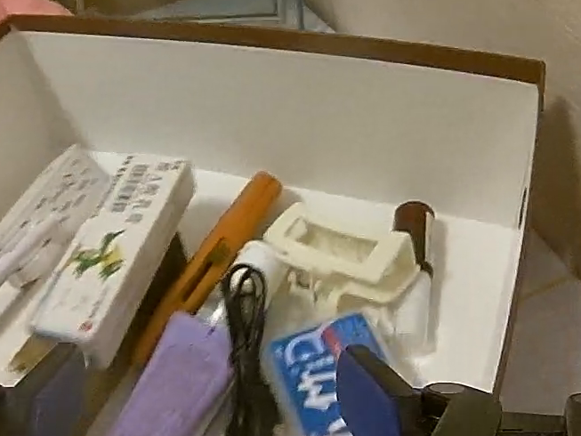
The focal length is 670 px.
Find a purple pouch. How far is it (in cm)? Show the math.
Pixel: (165, 410)
Opposite edges: (138, 380), (208, 424)
Span in the image = √((208 − 138)² + (424 − 380)²) = 83 px
Real span ≈ 3.9 cm
Distance from the camera = focal length × real span ÷ span in the image = 670 × 3.9 ÷ 83 = 31.5 cm
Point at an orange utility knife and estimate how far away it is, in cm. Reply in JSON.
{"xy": [213, 260], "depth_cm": 35.4}
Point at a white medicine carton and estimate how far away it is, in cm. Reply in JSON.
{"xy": [114, 269], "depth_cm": 31.6}
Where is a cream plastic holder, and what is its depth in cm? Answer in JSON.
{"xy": [337, 251], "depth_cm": 35.5}
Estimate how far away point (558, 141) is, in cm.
32.6
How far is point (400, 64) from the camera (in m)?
0.323
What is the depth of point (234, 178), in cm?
43.9
